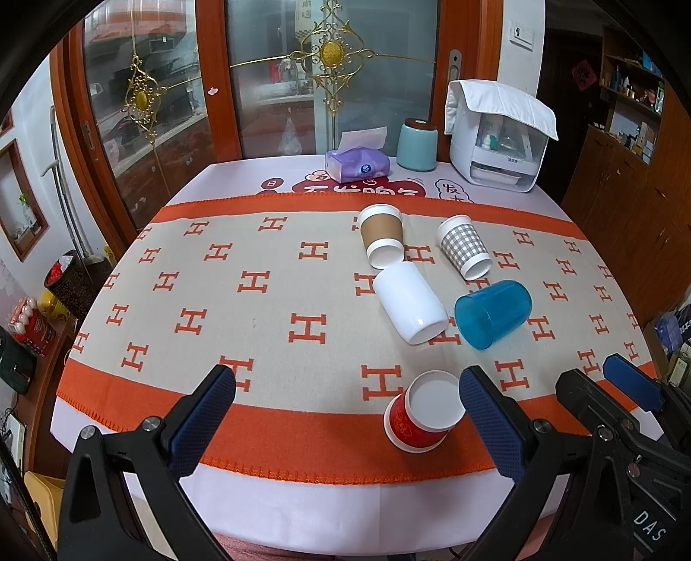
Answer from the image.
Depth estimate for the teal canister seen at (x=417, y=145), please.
23.4 inches, roughly.
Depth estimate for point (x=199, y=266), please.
16.0 inches, roughly.
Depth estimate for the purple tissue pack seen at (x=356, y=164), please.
22.3 inches, roughly.
